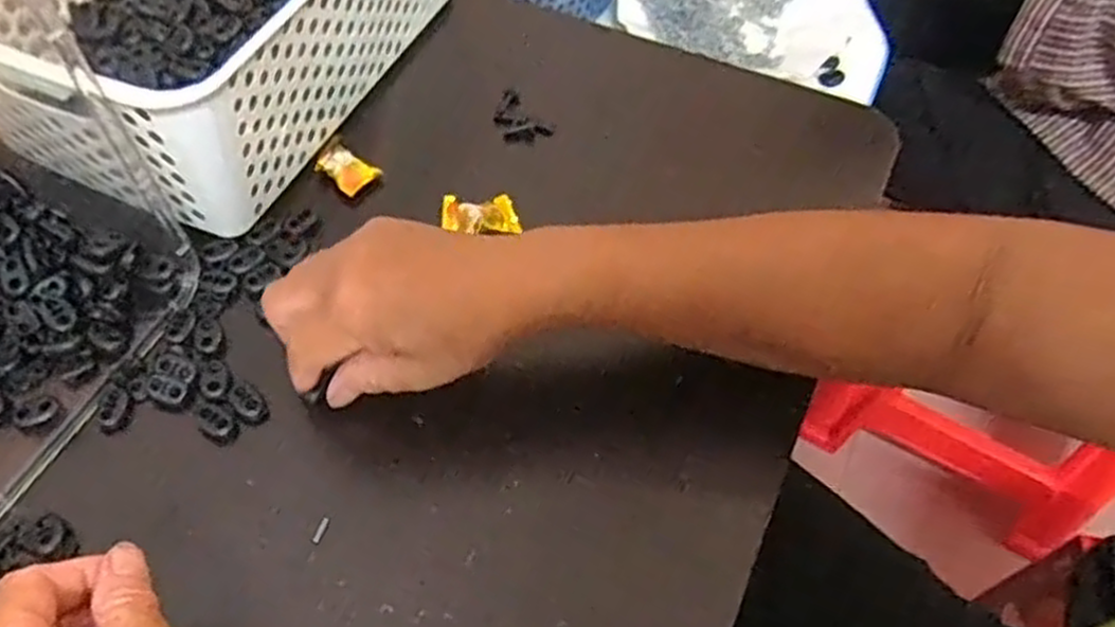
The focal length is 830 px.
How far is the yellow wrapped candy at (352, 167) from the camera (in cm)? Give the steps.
Edges: (319, 154), (372, 189)
Real size ≈ 3.7 cm
Apparent size = √((372 - 319)² + (189 - 154)²) = 64 px
Distance from the camera = focal length × real size / apparent size = 830 × 3.7 / 64 = 48.0 cm
